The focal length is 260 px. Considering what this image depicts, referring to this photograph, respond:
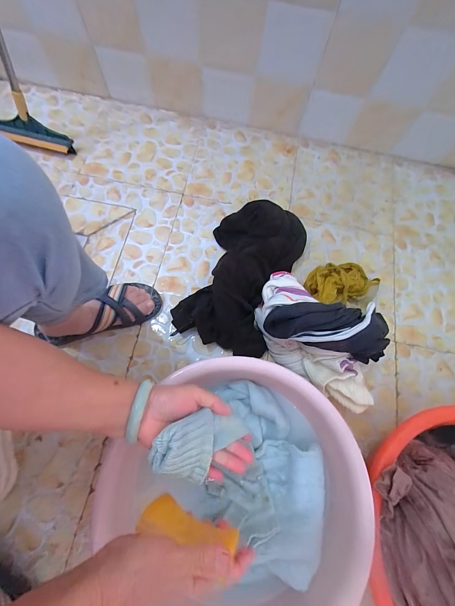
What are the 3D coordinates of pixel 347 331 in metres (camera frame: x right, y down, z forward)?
(0.205, 0.048, 0.446)

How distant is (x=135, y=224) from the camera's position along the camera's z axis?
68.6 cm

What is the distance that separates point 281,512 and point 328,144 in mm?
927

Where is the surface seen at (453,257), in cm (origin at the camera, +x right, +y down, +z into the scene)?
(59.4, -12.0, 68.8)

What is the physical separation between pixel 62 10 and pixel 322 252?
86.4 centimetres

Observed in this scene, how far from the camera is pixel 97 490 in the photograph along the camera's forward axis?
0.504 metres

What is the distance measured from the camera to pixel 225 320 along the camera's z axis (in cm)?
55.6

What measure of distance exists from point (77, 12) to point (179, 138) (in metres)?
0.332

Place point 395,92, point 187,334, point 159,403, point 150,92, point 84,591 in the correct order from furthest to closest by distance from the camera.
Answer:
point 150,92 → point 395,92 → point 187,334 → point 159,403 → point 84,591

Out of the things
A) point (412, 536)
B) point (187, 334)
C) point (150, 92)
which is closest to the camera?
point (412, 536)

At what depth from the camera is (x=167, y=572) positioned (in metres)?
0.238

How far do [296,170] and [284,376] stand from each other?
0.614 metres

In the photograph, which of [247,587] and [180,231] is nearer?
[247,587]

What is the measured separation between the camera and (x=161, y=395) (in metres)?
0.329

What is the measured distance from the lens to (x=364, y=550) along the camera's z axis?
0.361 metres

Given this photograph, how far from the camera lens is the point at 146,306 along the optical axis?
59.8 cm

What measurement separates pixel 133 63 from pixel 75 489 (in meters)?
1.040

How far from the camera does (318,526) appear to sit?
0.397 m

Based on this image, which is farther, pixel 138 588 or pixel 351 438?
pixel 351 438

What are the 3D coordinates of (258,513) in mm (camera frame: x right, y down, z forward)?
(51, 341, 423)

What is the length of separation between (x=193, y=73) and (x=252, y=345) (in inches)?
27.47

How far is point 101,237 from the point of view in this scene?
2.255ft

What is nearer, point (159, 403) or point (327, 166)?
point (159, 403)
